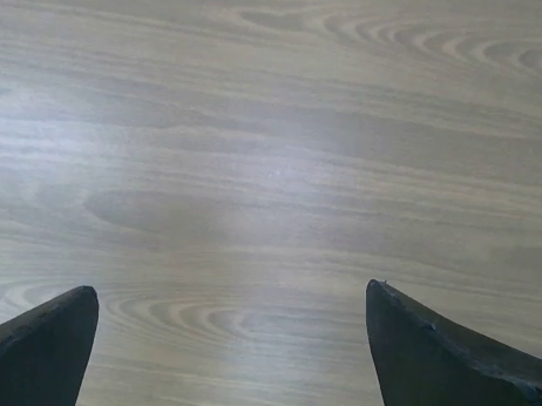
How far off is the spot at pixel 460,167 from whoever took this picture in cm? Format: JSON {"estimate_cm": 34.3}
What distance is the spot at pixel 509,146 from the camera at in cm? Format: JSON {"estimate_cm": 34.7}
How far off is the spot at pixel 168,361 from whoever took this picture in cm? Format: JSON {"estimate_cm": 31.9}
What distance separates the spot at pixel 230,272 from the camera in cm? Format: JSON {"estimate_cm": 32.3}
